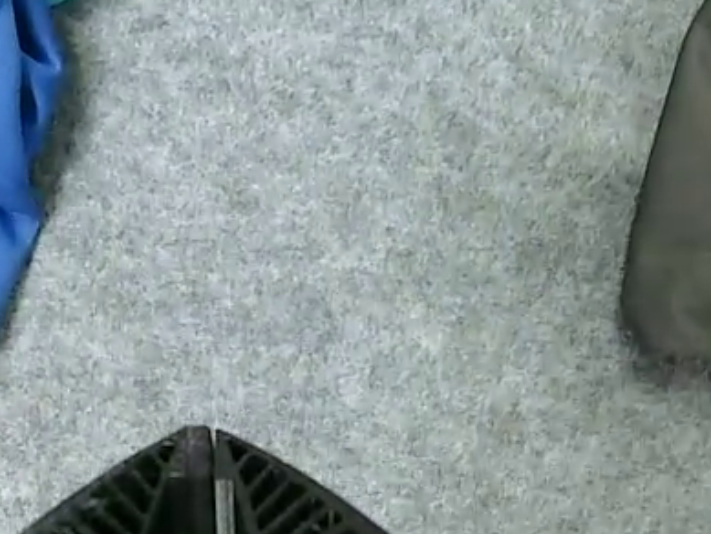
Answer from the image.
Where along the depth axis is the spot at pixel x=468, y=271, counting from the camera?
0.269 metres

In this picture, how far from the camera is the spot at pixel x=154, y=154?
0.251 metres

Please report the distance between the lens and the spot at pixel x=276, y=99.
0.255 metres

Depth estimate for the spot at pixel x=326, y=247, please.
0.261 metres

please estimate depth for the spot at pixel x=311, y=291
0.261 metres

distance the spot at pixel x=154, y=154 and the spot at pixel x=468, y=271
0.105 metres

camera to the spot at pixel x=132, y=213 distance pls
0.250 metres

